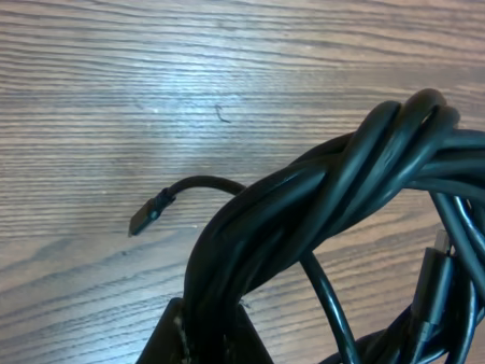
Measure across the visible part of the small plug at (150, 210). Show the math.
Physical size: about 3.5 cm
Opposite edges: (129, 232), (167, 194)
Size in the image = sqrt((167 - 129)^2 + (232 - 194)^2) = 54 px
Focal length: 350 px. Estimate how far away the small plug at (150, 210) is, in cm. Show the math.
Depth = focal length * physical size / size in the image = 350 * 3.5 / 54 = 22.7 cm
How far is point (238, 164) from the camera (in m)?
0.238
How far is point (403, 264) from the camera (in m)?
0.273
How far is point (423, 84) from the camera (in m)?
0.257
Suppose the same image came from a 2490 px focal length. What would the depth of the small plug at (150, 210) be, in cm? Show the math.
Depth = focal length * physical size / size in the image = 2490 * 3.5 / 54 = 161.4 cm
